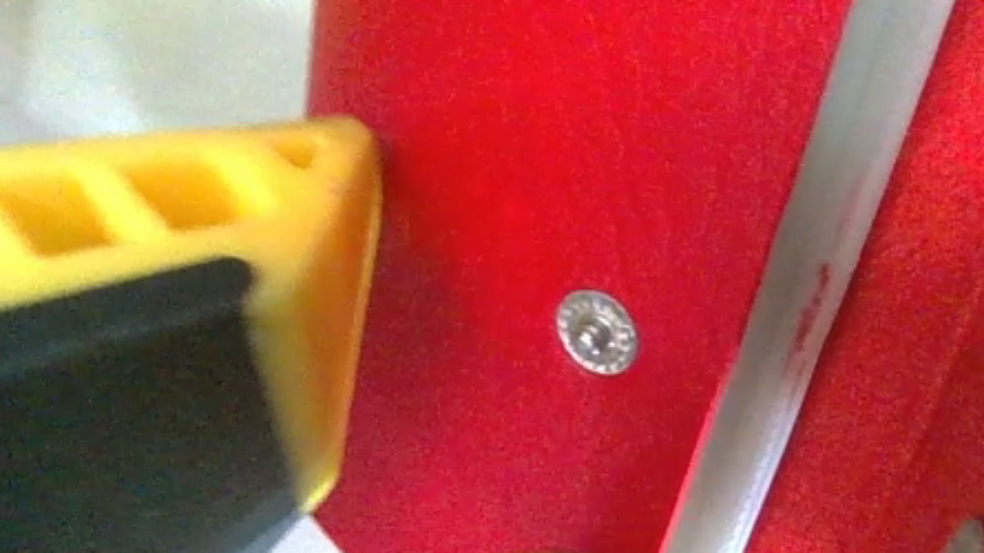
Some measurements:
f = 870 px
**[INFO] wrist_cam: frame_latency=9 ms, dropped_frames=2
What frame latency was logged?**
The logged frame latency was 9 ms.

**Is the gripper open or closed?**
Only one yellow and black part is in view, so I can't tell whether it's open or closed.

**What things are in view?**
Yellow and black gripper part, red material, round metal stud, pale grey strip

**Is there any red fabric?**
Yes, there is.

**What does the small metal stud near (595, 335) measure across?**
1.1 cm

